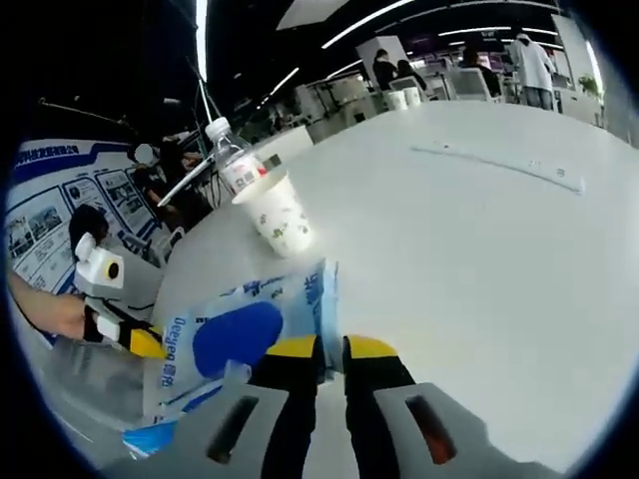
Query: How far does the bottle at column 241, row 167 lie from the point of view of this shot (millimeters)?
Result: The distance from the camera to the bottle at column 241, row 167 is 233 millimeters.
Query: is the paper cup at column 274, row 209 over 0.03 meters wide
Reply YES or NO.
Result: YES
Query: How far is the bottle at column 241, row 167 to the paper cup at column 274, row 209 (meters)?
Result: The distance from the bottle at column 241, row 167 to the paper cup at column 274, row 209 is 0.096 meters.
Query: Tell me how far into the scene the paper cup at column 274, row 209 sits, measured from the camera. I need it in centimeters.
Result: The z-distance from the camera to the paper cup at column 274, row 209 is 18.9 centimeters.
